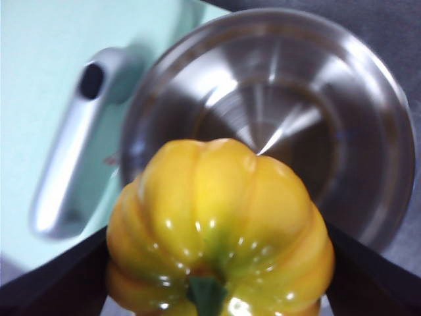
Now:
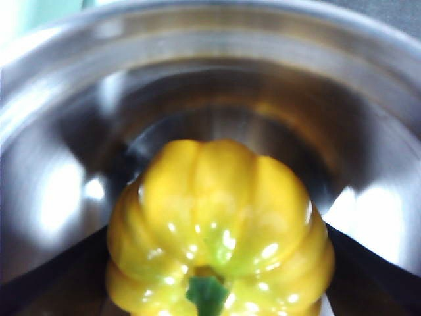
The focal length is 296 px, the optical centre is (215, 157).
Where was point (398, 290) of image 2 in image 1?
on the gripper
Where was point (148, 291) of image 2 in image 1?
moved
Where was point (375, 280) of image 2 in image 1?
on the gripper
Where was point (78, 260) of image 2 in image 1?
on the gripper
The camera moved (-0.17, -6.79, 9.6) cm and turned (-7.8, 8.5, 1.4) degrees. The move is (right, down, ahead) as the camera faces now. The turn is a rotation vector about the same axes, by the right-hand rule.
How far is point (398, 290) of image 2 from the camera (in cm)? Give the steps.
In image 1: it moves with the camera, so can't triangulate
Depth ≈ 7.1 cm
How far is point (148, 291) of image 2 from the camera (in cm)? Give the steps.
In image 1: it moved, so can't triangulate
Depth ≈ 7.8 cm
